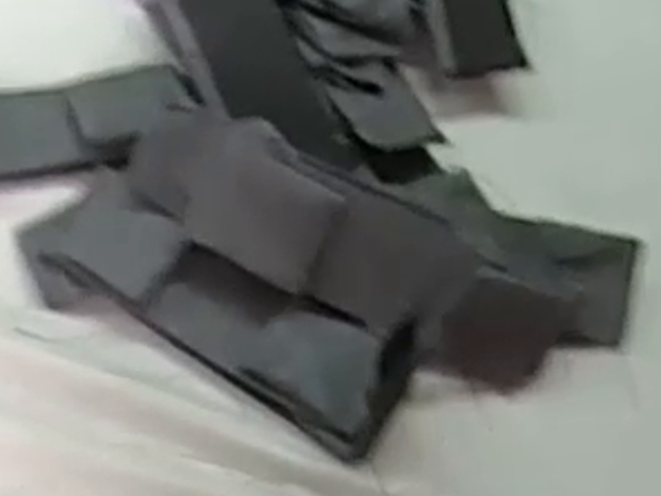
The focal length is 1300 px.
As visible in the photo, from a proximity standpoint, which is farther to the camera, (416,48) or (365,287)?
(416,48)

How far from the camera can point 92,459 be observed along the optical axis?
48.9 centimetres

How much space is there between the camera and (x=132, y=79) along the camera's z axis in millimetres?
577

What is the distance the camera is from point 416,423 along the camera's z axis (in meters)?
0.528

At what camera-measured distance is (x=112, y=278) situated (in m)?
0.515

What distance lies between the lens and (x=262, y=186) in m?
0.518

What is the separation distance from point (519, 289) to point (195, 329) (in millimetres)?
127

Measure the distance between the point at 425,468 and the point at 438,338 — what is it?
51 millimetres

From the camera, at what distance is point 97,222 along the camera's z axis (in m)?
0.531

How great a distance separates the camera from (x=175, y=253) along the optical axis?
52.3 centimetres

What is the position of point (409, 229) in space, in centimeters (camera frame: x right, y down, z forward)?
(3.0, -0.7, 52.7)

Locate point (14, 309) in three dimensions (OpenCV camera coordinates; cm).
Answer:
(-12.7, 2.5, 51.5)

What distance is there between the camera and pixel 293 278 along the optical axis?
0.515m

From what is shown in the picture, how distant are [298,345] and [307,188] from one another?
0.203ft

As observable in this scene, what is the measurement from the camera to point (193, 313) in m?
0.522

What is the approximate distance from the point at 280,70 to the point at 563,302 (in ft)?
0.518

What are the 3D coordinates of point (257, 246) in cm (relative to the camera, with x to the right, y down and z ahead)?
(-2.9, 0.0, 51.9)

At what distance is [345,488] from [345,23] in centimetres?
21.1

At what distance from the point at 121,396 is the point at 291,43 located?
0.180 metres
